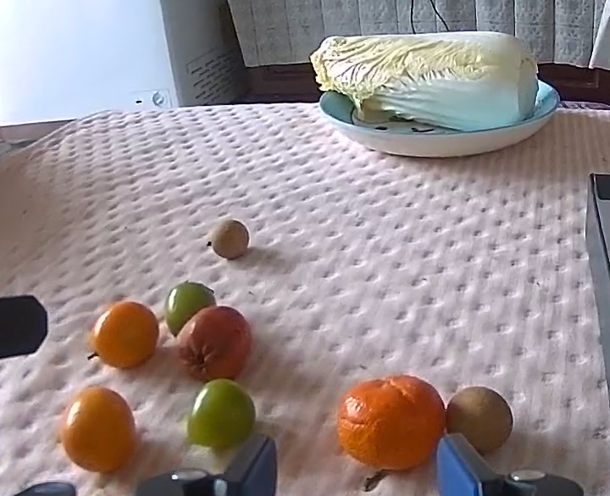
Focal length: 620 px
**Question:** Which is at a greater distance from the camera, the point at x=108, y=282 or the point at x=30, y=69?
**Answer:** the point at x=30, y=69

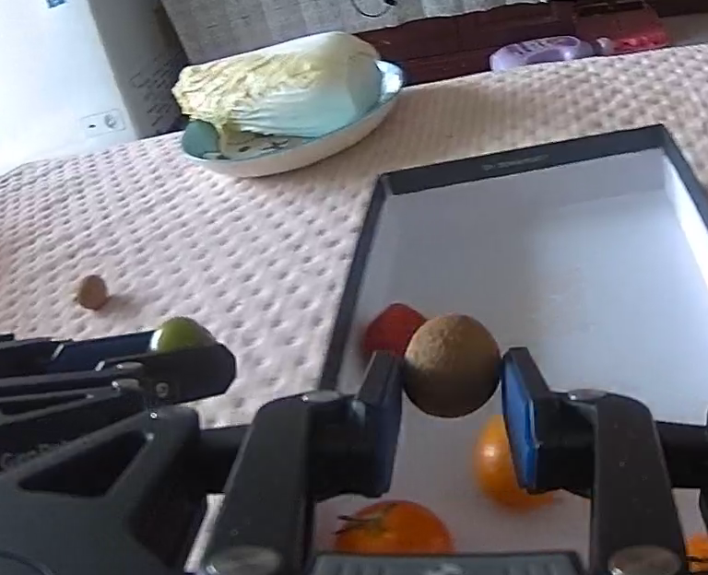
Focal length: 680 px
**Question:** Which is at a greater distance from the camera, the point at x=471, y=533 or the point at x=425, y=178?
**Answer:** the point at x=425, y=178

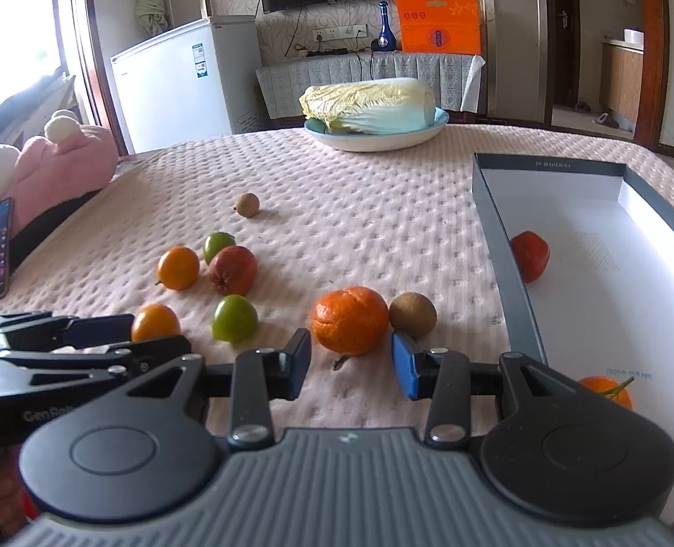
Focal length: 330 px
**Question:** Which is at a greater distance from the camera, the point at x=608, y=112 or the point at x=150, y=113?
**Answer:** the point at x=608, y=112

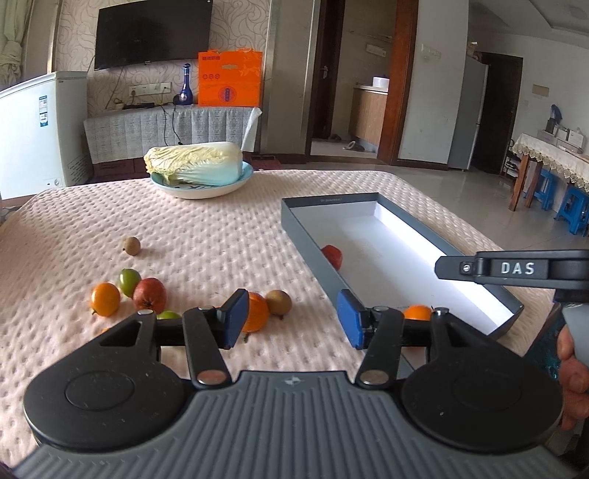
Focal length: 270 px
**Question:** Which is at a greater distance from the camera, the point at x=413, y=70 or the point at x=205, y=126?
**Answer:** the point at x=413, y=70

